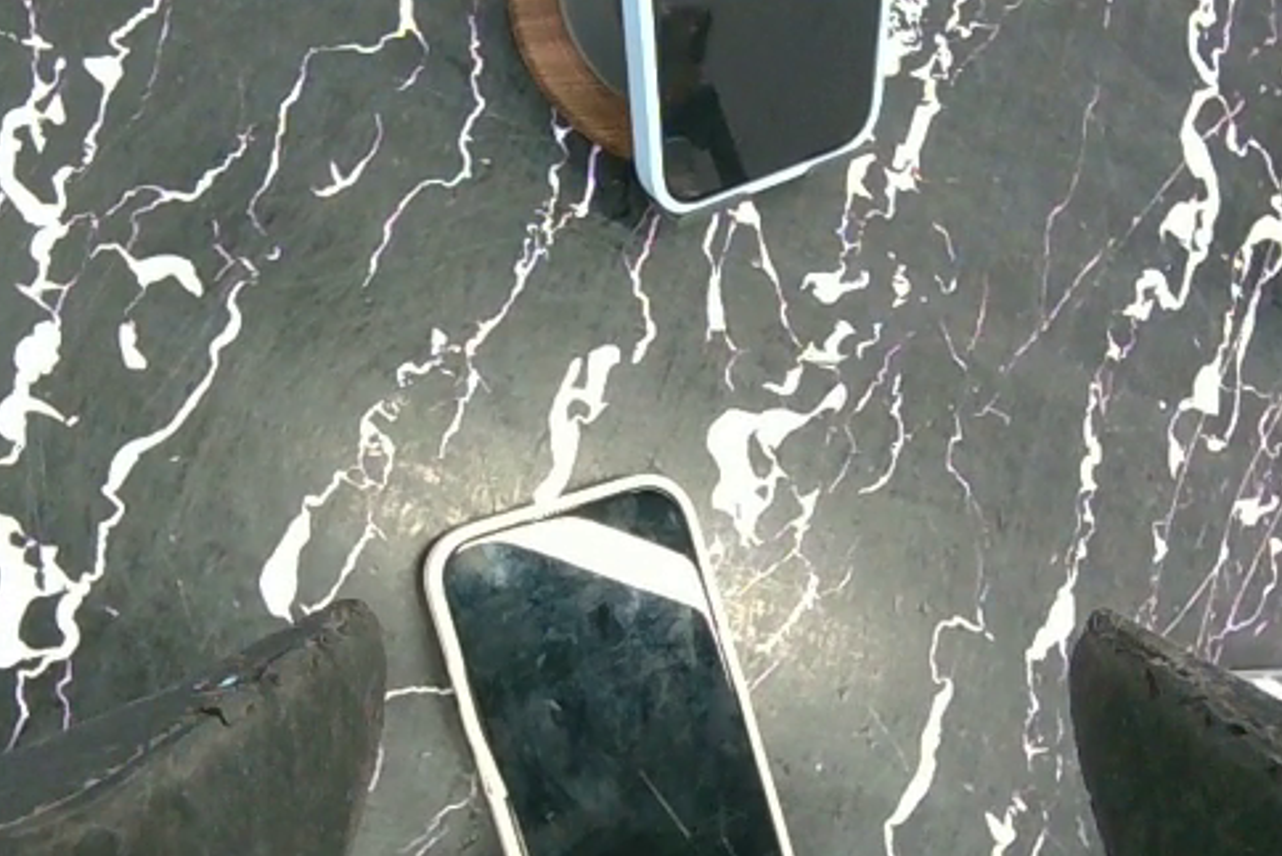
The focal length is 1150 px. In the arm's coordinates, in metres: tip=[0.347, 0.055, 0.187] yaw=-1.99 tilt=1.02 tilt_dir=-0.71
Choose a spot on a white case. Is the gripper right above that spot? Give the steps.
White case: at (462, 536)
Spot straight below the gripper: (461, 607)
Gap right in the image ≈ -0.001 m
Gap up in the image ≈ 0.019 m
Image right, in the arm's axes = (cos(yaw), sin(yaw)) = (cos(-1.99), sin(-1.99)) = (-0.407, -0.913)
Image up, in the arm's axes = (-sin(yaw), cos(yaw)) = (0.913, -0.407)
Move = gap right · image right + gap up · image up = -0.001 · (-0.407, -0.913) + 0.019 · (0.913, -0.407) = (0.018, -0.007) m
Goal = tip + move = (0.347, 0.055) + (0.018, -0.007) = (0.365, 0.048) m
Distance to move = √(0.018² + (-0.007)²) = 0.019 m
Lined up (within 0.02 m)? 0.019 < 0.02, so yes
